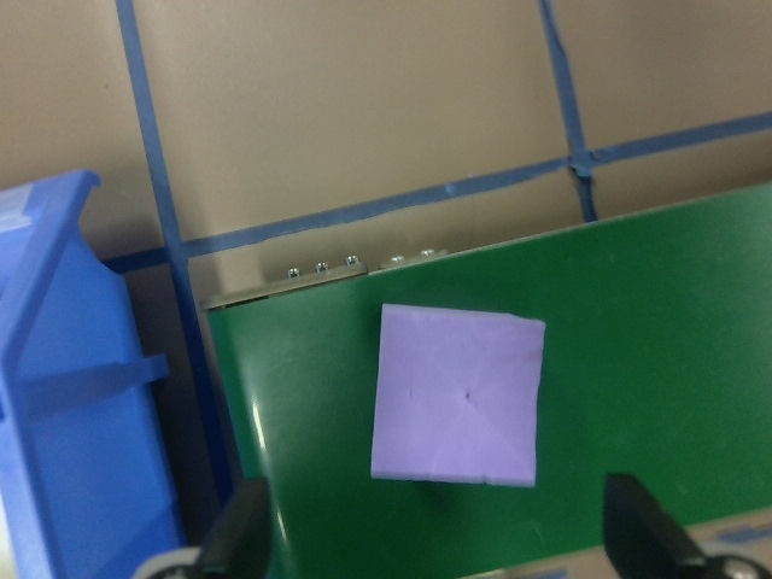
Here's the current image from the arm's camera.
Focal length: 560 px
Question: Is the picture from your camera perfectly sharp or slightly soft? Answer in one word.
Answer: Soft

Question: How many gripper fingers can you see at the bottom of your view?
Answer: I can see two gripper fingers.

Question: How wide does the hand have to open to take the purple block at 457,393 in m? Digits only.
Answer: 0.071

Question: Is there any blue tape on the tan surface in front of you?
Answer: Yes, there is.

